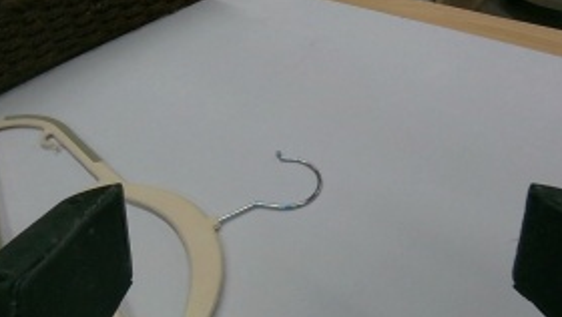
Operator: hey which is further back, point (446, 251) or point (490, 89)
Robot: point (490, 89)
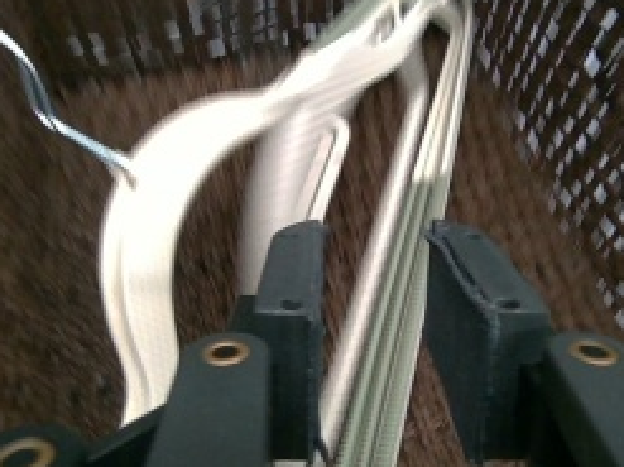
Operator: hey which is further back, point (92, 425) or point (385, 39)
Robot: point (385, 39)
